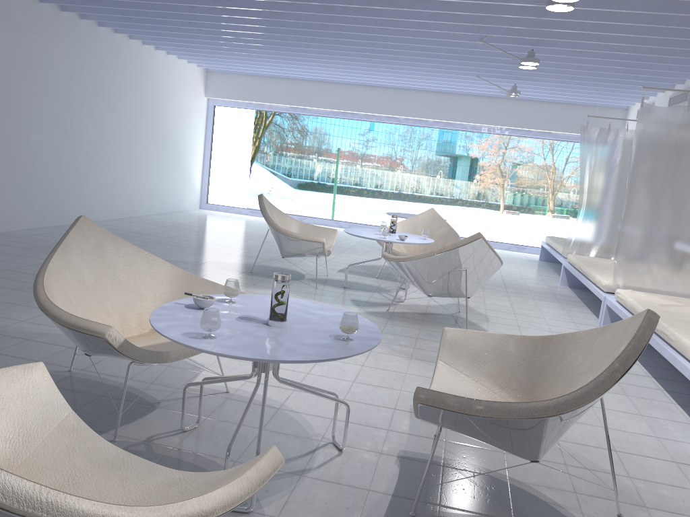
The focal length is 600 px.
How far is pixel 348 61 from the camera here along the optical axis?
25.9 feet

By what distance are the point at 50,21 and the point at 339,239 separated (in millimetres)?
4602

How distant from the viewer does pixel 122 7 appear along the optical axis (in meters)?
6.23

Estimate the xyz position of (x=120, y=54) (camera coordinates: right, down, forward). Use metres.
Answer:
(-2.99, -2.73, 7.98)

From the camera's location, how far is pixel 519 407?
5.77 feet

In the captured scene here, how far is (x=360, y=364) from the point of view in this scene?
11.3ft

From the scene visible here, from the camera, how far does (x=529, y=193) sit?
11406mm

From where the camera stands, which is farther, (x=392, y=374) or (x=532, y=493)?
(x=392, y=374)

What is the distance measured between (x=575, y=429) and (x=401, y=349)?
1226mm

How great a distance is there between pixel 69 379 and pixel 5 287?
6.11ft

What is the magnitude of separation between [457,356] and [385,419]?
48 centimetres

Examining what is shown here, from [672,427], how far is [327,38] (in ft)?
16.9

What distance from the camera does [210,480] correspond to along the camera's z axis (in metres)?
1.40

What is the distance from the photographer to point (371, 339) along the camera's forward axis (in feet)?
6.84

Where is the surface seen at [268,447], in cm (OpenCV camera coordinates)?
(-30, 74, 234)

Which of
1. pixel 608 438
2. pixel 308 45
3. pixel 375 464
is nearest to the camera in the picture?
pixel 608 438

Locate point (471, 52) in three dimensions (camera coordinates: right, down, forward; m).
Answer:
(1.39, -2.28, 6.59)

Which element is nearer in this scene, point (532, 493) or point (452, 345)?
point (532, 493)

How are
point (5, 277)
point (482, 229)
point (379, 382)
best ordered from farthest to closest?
point (482, 229)
point (5, 277)
point (379, 382)

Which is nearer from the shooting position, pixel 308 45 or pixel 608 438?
pixel 608 438

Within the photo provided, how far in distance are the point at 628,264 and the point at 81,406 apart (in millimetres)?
4159

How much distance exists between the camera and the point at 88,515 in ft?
3.12

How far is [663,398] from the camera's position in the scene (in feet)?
11.3
